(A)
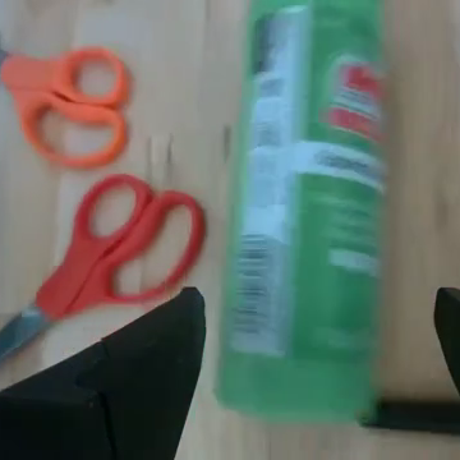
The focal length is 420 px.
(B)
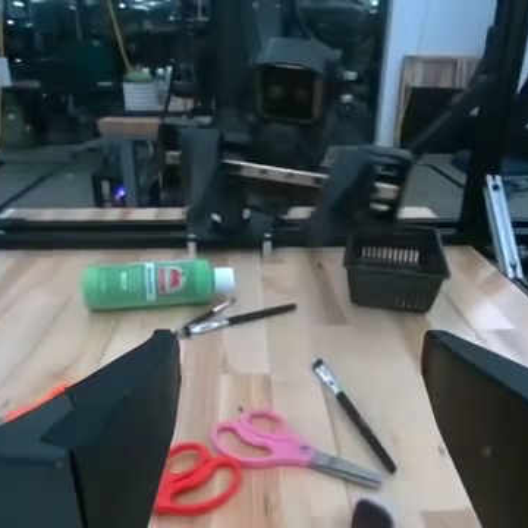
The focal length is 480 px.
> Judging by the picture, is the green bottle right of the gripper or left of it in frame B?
left
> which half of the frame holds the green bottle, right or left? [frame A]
right
